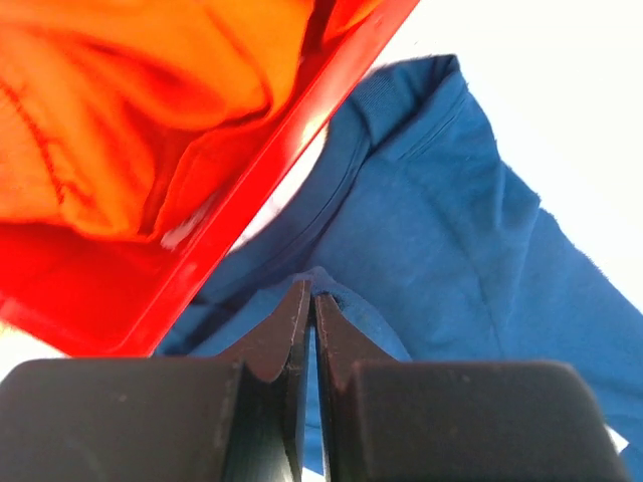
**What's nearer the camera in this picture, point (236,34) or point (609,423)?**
point (236,34)

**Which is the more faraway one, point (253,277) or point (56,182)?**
point (253,277)

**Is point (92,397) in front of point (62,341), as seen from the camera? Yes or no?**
Yes

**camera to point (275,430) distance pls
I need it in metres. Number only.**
0.054

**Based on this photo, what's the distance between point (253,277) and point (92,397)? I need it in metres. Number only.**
0.213

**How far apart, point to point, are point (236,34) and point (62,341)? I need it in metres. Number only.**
0.143

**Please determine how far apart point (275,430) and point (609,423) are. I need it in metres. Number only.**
0.360

